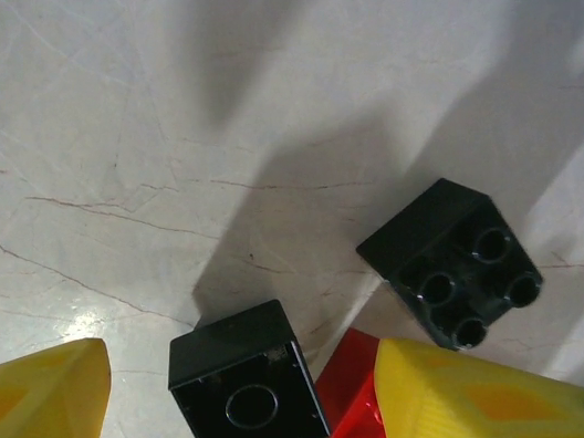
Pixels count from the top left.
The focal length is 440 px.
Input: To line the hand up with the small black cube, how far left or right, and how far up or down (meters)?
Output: right by 0.000; down by 0.017
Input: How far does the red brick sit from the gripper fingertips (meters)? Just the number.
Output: 0.041
